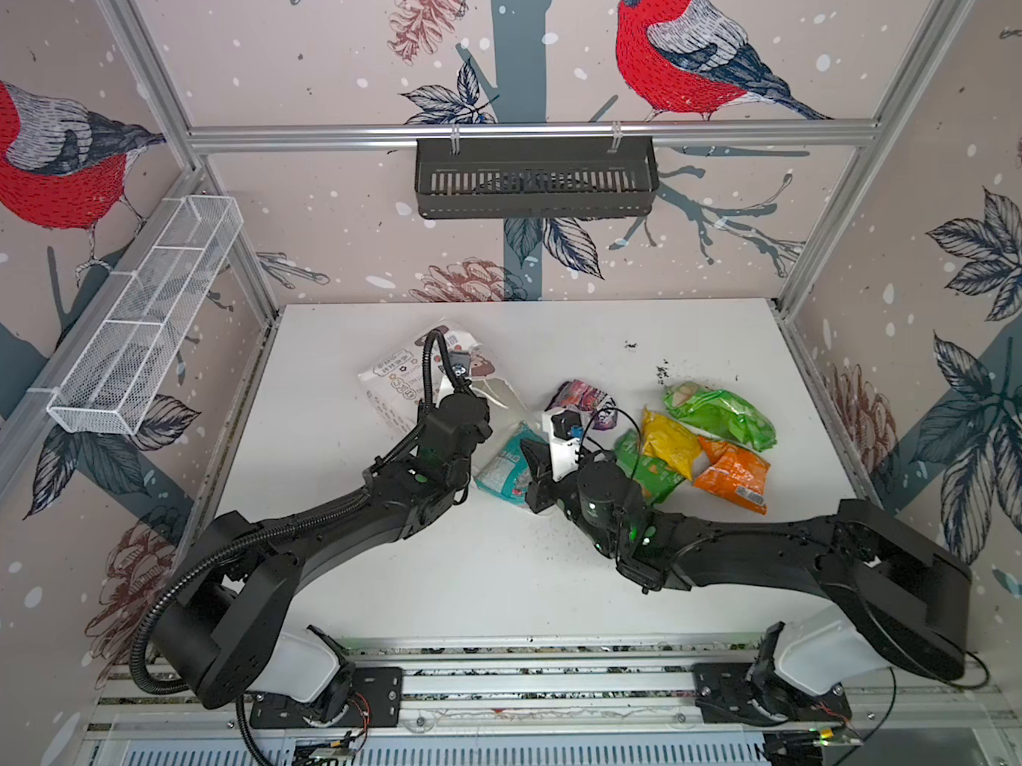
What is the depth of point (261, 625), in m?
0.427
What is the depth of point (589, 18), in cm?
84.2
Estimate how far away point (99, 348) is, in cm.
70.7
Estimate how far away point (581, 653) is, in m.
0.804
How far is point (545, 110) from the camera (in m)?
0.947
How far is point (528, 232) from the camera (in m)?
1.135
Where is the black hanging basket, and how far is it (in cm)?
(484, 183), 107.0 cm
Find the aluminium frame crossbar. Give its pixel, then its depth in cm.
(198, 132), 93.7 cm
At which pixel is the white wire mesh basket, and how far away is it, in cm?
(152, 303), 81.1 cm
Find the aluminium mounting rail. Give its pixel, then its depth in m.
(505, 678), 0.774 m
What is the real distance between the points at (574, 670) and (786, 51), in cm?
100.3
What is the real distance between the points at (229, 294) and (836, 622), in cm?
114.2
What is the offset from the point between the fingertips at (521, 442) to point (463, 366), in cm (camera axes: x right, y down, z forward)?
-8.1, -11.6, -8.1
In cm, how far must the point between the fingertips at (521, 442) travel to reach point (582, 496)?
20.3
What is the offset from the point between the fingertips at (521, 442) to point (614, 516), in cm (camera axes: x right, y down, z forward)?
9.9, 5.3, -18.9
